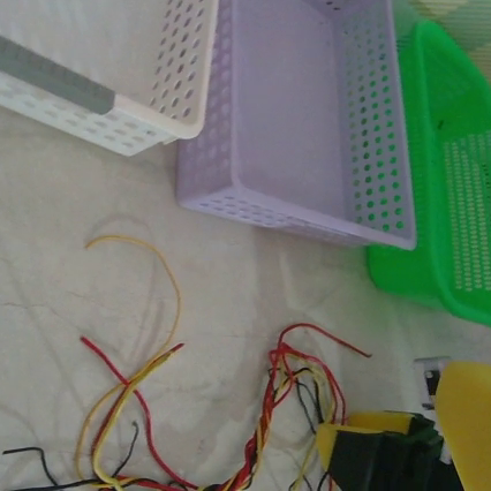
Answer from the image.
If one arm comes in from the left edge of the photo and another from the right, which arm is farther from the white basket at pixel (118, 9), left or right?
right
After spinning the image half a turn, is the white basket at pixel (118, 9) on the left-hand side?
no
